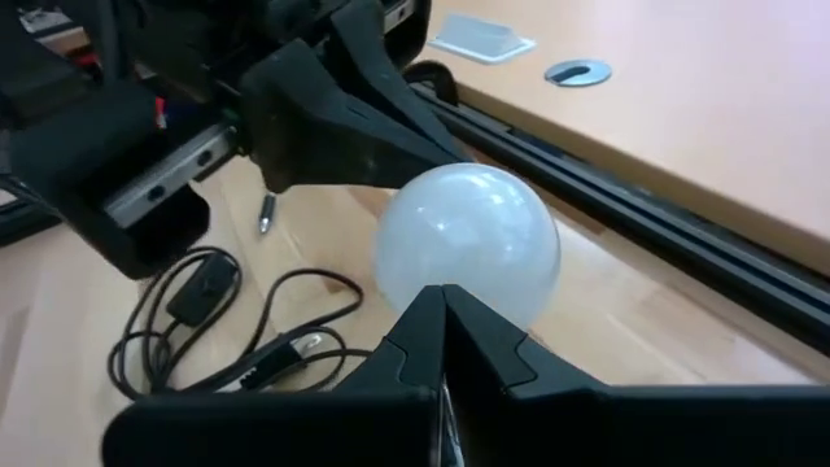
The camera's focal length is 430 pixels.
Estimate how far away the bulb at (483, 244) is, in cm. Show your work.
Physical span ≈ 5.8 cm
Edge pixels: (379, 229), (557, 255)
Apparent span = √((557 − 379)² + (255 − 229)²) = 180 px
Distance = focal length × physical span ÷ apparent span = 430 × 5.8 ÷ 180 = 13.9 cm
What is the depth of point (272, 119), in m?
0.143
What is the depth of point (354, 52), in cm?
15.3
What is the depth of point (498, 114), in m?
0.492
